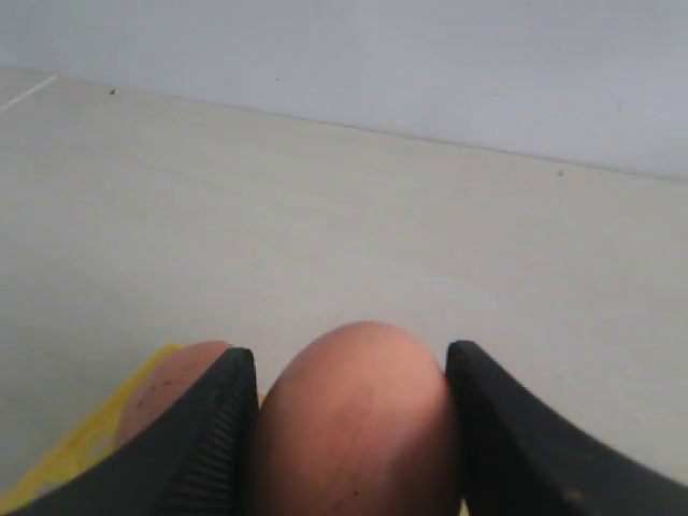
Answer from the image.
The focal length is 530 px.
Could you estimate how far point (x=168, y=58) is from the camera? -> 47.9 centimetres
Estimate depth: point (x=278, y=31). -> 38.7 centimetres
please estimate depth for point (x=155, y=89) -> 52.6 centimetres
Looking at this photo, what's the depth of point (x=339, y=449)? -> 8.8 centimetres
